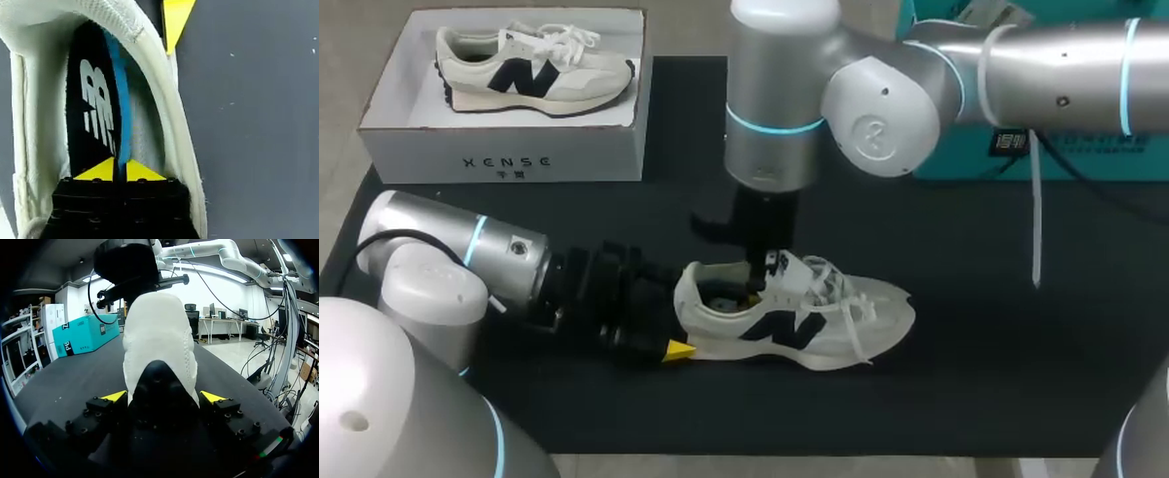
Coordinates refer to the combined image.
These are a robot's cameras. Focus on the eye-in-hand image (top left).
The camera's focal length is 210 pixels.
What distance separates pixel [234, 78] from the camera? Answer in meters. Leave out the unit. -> 0.158
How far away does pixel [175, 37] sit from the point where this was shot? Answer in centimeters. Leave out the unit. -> 12.0
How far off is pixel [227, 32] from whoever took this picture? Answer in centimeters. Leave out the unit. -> 15.3
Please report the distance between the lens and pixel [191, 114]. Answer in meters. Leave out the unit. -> 0.161
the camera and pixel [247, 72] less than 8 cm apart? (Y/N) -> N
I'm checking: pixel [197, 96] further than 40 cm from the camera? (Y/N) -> N
